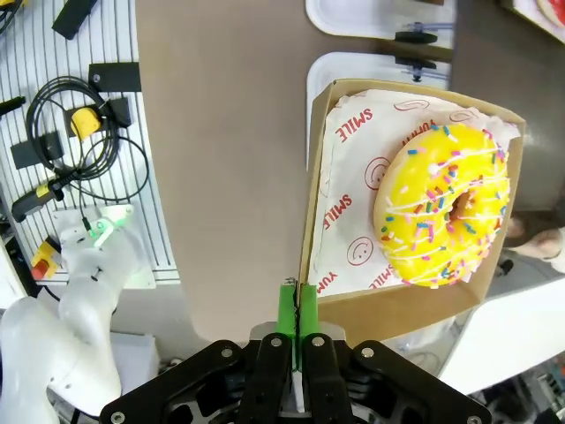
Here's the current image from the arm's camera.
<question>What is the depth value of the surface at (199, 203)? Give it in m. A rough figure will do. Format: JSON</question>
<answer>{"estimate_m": 0.52}</answer>
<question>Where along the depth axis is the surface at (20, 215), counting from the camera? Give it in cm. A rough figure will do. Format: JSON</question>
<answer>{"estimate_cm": 59}</answer>
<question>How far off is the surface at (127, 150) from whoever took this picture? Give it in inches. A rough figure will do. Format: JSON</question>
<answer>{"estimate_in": 24}</answer>
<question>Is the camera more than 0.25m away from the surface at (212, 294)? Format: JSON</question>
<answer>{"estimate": true}</answer>
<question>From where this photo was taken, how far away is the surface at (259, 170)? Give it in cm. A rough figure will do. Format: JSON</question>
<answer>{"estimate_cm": 50}</answer>
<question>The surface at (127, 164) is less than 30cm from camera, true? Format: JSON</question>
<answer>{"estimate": false}</answer>
